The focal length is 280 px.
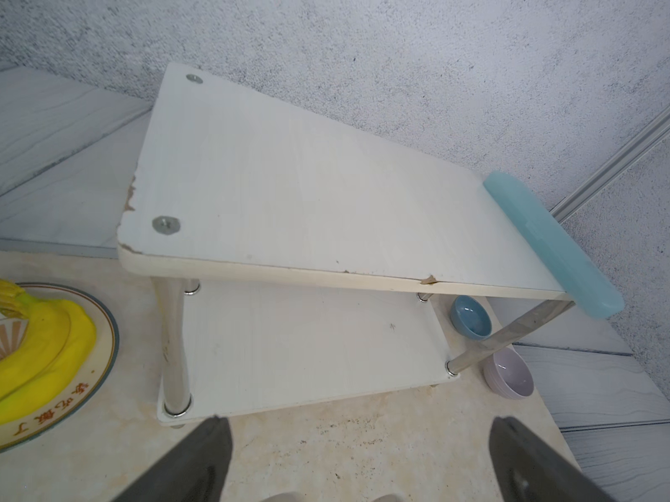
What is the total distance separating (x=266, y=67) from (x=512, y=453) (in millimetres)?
405

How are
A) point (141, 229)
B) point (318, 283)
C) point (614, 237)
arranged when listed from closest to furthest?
point (141, 229) → point (318, 283) → point (614, 237)

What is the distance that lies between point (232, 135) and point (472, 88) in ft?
1.335

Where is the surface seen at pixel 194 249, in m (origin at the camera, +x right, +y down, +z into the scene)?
(-0.070, 0.000, 0.147)

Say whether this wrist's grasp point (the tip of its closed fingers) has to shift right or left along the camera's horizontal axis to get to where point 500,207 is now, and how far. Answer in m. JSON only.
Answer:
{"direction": "right", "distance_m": 0.209}

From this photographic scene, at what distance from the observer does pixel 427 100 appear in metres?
0.444

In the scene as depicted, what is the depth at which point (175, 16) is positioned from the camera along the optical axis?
30.7 centimetres

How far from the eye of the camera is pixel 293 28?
1.098 ft

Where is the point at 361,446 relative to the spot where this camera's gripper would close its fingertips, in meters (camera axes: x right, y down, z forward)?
(0.037, 0.245, 0.349)

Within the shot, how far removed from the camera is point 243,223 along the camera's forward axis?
170mm

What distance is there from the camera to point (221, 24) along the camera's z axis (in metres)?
0.317

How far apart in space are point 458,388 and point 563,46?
604mm

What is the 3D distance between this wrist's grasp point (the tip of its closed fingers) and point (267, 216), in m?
0.126

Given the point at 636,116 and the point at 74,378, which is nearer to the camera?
the point at 74,378

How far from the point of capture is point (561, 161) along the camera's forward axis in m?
0.601

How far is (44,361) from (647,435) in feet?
3.313

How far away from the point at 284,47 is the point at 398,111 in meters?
0.188

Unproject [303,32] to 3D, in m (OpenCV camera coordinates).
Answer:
(-0.035, -0.234, 0.339)

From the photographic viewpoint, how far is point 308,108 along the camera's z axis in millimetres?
404

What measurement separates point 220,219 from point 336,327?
35.7 centimetres

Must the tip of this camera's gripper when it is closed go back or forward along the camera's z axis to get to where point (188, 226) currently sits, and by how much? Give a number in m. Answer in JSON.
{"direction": "forward", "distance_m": 0.062}

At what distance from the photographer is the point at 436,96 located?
444mm

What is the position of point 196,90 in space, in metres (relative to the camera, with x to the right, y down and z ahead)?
(-0.108, -0.117, 0.235)

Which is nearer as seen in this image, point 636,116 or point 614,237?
point 636,116

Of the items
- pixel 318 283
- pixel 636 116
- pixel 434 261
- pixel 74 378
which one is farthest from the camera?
pixel 636 116

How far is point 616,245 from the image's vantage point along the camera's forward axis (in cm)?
61.7

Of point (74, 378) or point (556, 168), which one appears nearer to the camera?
point (74, 378)
